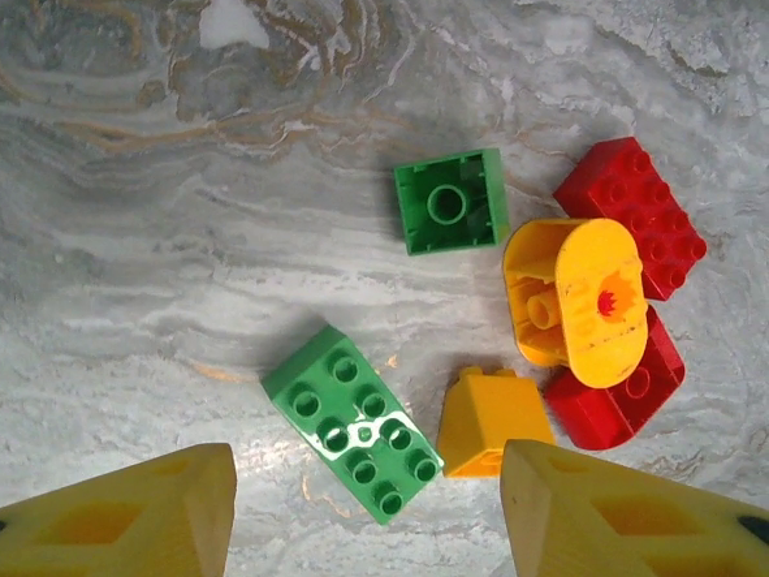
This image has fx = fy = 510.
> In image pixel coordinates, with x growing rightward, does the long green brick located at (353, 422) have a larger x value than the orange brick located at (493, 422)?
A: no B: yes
A: no
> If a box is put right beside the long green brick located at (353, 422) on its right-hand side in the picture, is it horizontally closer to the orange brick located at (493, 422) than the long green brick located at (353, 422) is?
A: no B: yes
B: yes
